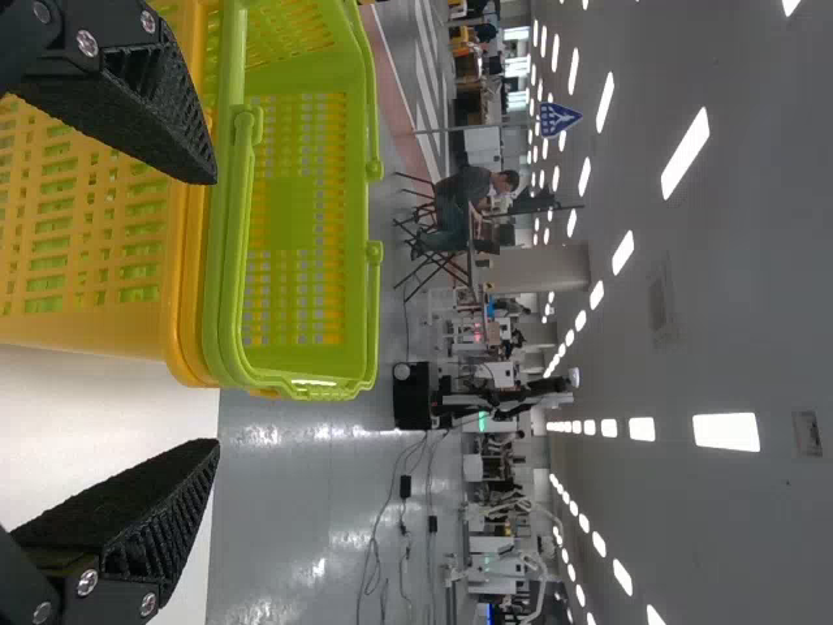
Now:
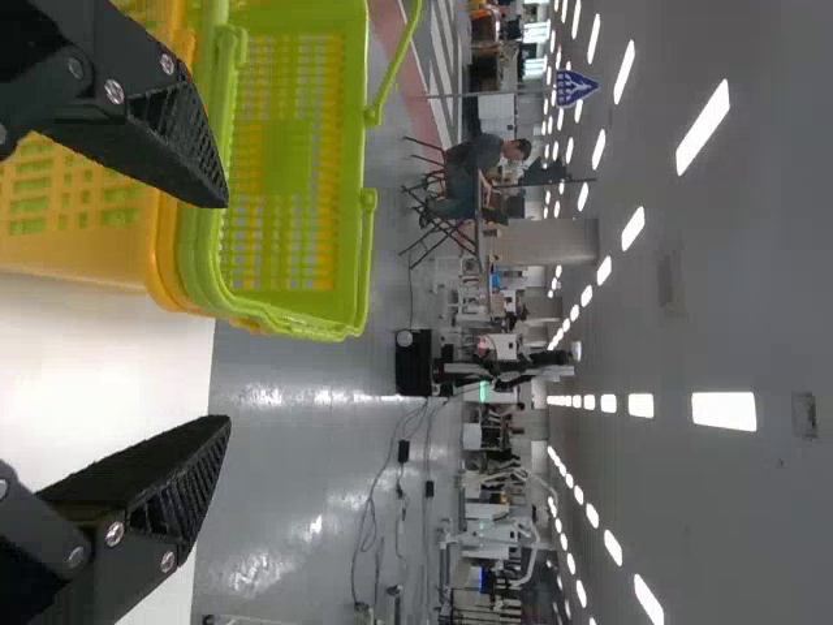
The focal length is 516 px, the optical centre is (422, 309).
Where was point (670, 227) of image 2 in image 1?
[660, 250]
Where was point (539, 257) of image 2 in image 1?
[531, 284]
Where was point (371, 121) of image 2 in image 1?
[373, 175]
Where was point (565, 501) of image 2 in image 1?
[571, 531]
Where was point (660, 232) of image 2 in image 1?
[649, 256]
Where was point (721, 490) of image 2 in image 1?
[729, 513]
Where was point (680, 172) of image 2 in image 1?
[665, 196]
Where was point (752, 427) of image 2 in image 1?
[756, 448]
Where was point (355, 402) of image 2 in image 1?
[355, 439]
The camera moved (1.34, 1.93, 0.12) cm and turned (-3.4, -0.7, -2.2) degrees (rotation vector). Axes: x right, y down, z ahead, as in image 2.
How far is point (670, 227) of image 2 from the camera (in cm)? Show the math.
Same point in image 1: (660, 250)
Lens distortion: small
With the camera's turn undone = (660, 250) rotated by (3.4, 0.7, 2.2) degrees = (672, 228)
Parallax in x = 672 − 670 = 2 px, too small to triangulate
Estimated depth ≈ 524.1 cm
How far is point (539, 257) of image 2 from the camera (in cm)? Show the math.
Same point in image 1: (531, 284)
Lens distortion: small
With the camera's turn undone = (531, 284) rotated by (3.4, 0.7, 2.2) degrees = (540, 257)
Parallax in x = 540 − 539 = 1 px, too small to triangulate
Estimated depth ≈ 865.2 cm
